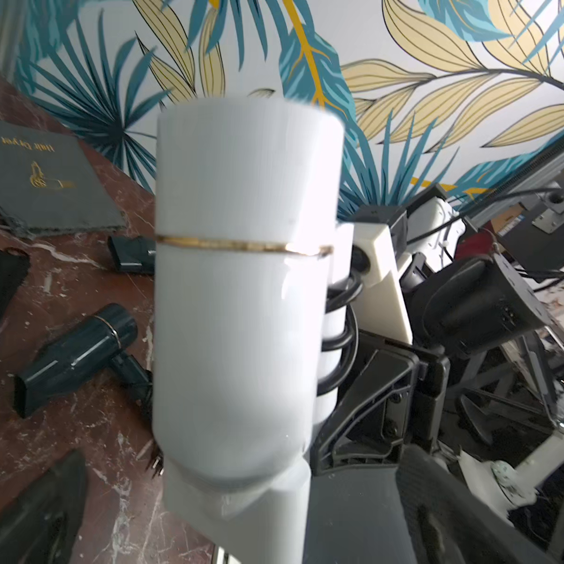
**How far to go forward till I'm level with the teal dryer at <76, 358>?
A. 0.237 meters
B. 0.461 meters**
A. 0.237 meters

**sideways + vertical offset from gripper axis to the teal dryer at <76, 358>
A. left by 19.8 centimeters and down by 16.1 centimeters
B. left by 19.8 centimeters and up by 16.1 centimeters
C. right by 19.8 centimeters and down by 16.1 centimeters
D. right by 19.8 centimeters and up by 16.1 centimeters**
A. left by 19.8 centimeters and down by 16.1 centimeters

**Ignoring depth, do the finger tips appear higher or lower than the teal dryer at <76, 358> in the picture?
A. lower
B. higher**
A. lower

